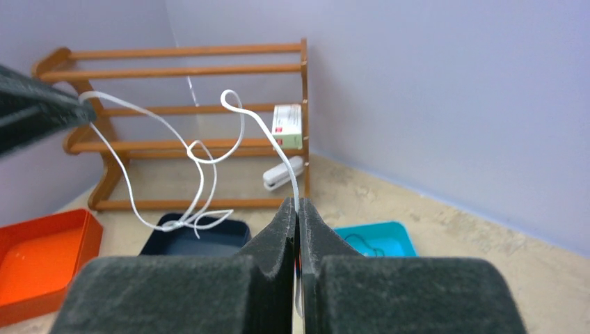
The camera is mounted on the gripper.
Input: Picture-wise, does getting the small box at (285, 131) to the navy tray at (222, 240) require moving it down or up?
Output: Down
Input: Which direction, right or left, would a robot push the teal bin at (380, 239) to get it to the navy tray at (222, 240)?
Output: Left
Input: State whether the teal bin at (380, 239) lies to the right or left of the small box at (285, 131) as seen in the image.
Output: Right
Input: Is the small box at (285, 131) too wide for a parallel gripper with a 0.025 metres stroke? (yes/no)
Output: Yes
